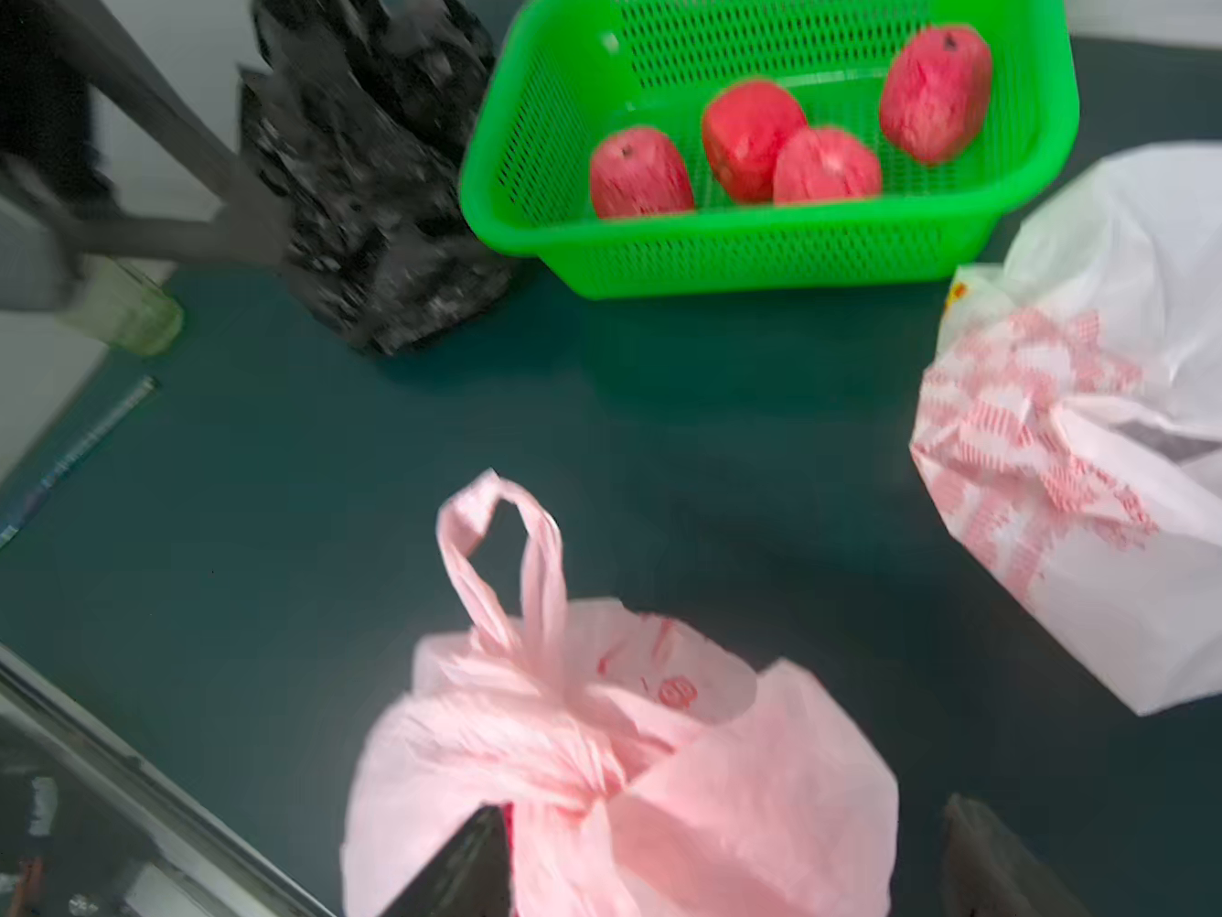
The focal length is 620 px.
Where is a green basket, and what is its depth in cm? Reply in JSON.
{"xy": [639, 34], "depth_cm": 49.7}
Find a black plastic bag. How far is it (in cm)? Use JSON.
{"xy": [359, 118], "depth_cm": 42.6}
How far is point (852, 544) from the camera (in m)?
0.37
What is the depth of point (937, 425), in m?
0.32
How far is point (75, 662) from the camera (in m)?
0.45
